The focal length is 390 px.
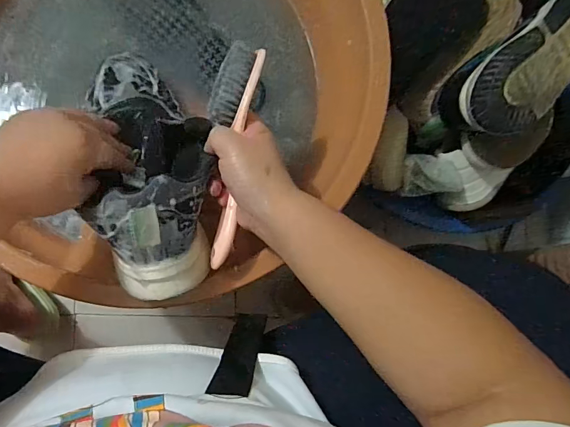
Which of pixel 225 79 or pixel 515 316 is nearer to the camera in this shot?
pixel 225 79

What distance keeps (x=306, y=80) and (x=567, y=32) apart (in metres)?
0.323

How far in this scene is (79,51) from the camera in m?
0.463

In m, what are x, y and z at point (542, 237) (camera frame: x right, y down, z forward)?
(0.512, 0.057, 0.884)

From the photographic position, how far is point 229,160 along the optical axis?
0.321 metres

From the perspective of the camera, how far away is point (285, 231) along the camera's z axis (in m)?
0.308

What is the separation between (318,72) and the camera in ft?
1.674

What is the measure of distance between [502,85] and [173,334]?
2.110 ft

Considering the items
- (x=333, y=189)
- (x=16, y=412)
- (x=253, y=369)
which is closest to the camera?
(x=16, y=412)

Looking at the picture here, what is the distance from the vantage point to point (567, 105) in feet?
2.742

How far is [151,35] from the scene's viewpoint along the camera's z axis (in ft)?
1.586

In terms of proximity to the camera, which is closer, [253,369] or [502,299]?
[253,369]

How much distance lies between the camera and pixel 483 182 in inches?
25.22

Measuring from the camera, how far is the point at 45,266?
350mm

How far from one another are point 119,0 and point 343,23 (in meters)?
0.264

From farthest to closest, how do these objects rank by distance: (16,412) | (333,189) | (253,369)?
(333,189) → (253,369) → (16,412)

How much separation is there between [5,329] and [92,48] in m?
0.427

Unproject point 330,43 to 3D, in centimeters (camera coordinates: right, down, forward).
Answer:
(4.7, -19.3, 49.7)

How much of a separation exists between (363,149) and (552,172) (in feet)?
2.013

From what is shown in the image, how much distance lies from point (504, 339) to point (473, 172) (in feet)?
1.352

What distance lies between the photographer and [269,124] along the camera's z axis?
501 mm

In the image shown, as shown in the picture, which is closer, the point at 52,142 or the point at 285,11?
the point at 52,142

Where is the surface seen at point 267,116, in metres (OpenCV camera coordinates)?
(-0.025, -0.116, 0.502)
